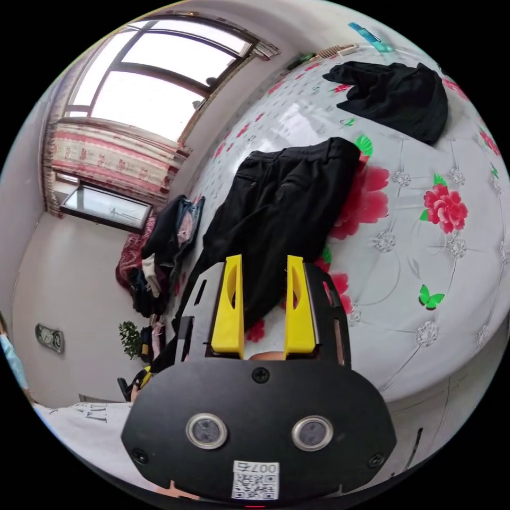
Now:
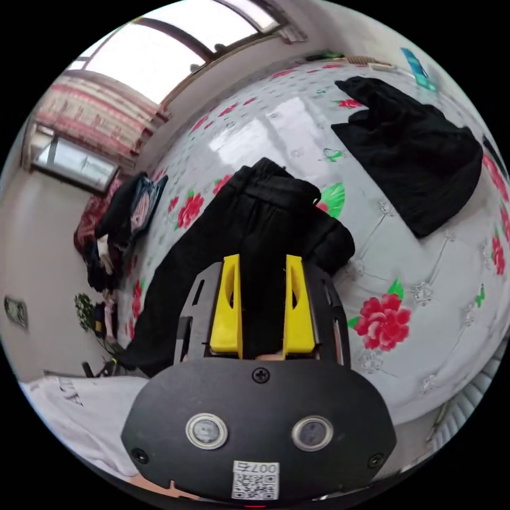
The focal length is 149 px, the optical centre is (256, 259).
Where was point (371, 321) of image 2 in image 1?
[437, 208]
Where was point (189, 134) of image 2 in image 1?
[213, 161]
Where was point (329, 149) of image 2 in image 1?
[343, 119]
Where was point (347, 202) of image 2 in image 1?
[373, 142]
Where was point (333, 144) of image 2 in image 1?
[345, 116]
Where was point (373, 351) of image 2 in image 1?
[454, 234]
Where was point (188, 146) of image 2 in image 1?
[216, 169]
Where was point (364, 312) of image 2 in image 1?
[428, 203]
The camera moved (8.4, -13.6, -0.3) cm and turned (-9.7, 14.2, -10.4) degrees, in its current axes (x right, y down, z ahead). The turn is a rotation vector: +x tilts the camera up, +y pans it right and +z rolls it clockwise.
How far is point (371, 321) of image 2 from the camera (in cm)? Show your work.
Same point in image 1: (437, 208)
Lens distortion: too large to triangulate
Estimated depth ≈ 16.1 cm
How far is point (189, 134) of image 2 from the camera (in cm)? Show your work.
Same point in image 1: (213, 161)
Lens distortion: too large to triangulate
Estimated depth ≈ 92.6 cm
